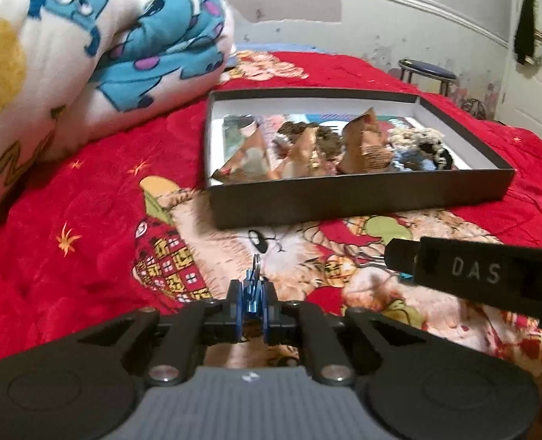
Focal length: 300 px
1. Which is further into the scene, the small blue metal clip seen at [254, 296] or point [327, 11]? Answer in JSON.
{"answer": "point [327, 11]"}
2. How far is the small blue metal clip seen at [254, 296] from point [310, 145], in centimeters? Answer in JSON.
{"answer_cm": 14.2}
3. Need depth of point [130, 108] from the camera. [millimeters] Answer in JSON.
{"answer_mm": 336}
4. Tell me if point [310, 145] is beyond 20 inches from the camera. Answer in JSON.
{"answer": false}
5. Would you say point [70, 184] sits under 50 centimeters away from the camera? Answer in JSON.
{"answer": true}
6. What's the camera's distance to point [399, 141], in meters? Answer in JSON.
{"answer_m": 0.303}
